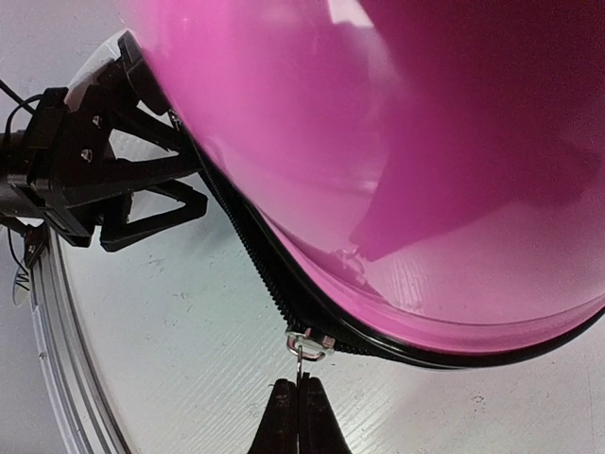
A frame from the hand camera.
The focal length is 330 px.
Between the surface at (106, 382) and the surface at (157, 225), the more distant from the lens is the surface at (106, 382).
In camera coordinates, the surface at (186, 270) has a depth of 28.9 centimetres.
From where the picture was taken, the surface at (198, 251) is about 29.3 centimetres away.
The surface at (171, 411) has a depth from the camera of 23.3 centimetres.
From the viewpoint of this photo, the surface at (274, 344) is 22.7 centimetres away.
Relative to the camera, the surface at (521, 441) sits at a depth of 13.4 centimetres.
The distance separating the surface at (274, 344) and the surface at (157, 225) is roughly 11.8 centimetres.
